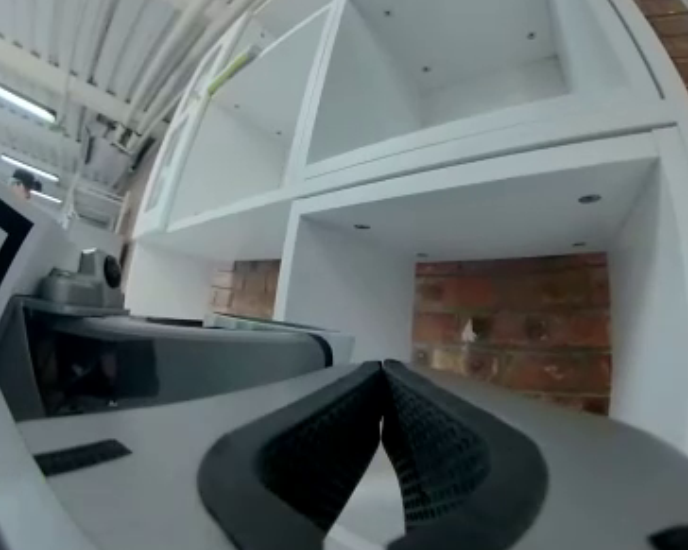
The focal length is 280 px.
Could you check if the surface at (x=186, y=292) is closer to the camera than 0.6 m? Yes or no?
No

How far from the camera would you say the surface at (x=352, y=144) is?
About 0.295 m

What distance is there between the surface at (x=186, y=292) and the surface at (x=267, y=36)?
About 0.758 m

What is the distance between the surface at (x=515, y=352) and the surface at (x=352, y=144), measured point to point?
About 0.361 m

Which sits in front relative to the camera, the surface at (x=645, y=312) or the surface at (x=515, y=352)?
The surface at (x=645, y=312)

Camera distance of the surface at (x=607, y=78)?
About 0.113 m

Compare the surface at (x=267, y=36) with the surface at (x=448, y=263): which one is closer to the camera?
The surface at (x=448, y=263)

